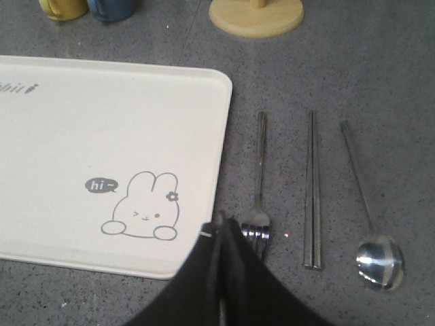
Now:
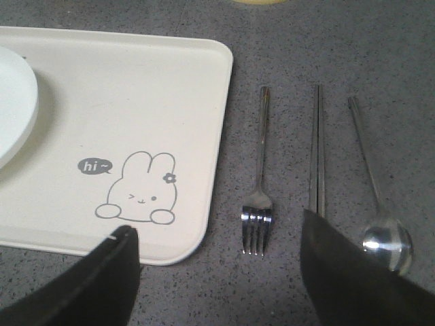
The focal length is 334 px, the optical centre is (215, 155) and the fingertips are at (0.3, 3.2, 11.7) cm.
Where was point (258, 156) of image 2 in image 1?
[256, 176]
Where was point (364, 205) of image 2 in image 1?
[357, 222]
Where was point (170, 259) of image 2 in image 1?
[172, 273]
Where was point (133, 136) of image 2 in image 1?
[138, 158]
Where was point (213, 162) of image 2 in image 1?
[214, 182]
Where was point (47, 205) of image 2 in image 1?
[55, 222]
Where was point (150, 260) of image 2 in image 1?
[153, 274]
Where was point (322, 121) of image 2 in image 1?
[316, 143]
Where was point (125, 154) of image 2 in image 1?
[130, 174]
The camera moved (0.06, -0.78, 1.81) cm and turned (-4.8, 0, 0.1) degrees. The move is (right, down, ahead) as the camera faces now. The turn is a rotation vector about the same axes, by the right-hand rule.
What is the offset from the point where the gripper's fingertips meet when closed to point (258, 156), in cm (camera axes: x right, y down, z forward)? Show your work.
Match in image 1: (256, 176)
Lens distortion: small
Corrected for the turn = (256, 176) rotated by (4.8, 0, -0.1) degrees = (256, 148)
Parallax in y = 148 - 156 = -8 px, too small to triangulate
Estimated depth: about 31.3 cm
Right of the camera = (x - centre x) * depth / focal length = (258 - 215) * 31.3 / 334 = 4.0 cm
Down from the camera = (y - centre y) * depth / focal length = (156 - 155) * 31.3 / 334 = 0.1 cm
From the fingertips = (right, down, depth) - fingertips = (4.0, 0.1, 31.3) - (0.3, 3.2, 11.7) = (3.7, -3.1, 19.6) cm
If I closed now, would that point be between the fingertips? no
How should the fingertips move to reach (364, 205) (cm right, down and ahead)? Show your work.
Match in image 1: (357, 222)
Lens distortion: small
Corrected for the turn = (357, 222) rotated by (4.8, 0, -0.1) degrees = (355, 193)
Parallax in y = 193 - 205 = -12 px
Pixels from centre = 193 - 155 = 38 px
Depth = (focal length * move down - pixels from centre * move ahead) / parallax = (334 * (-0.78) - 38 * 1.81) / (-12) = (-260.52 - 68.78) / (-12) = -329.3 / (-12) = 27.4 cm
Right of the camera = (x - centre x) * depth / focal length = (364 - 215) * 27.4 / 334 = 12.2 cm
Down from the camera = (y - centre y) * depth / focal length = (205 - 155) * 27.4 / 334 = 4.1 cm
From the fingertips = (right, down, depth) - fingertips = (12.2, 4.1, 27.4) - (0.3, 3.2, 11.7) = (11.9, 0.9, 15.7) cm
If I closed now, would that point be between the fingertips? no
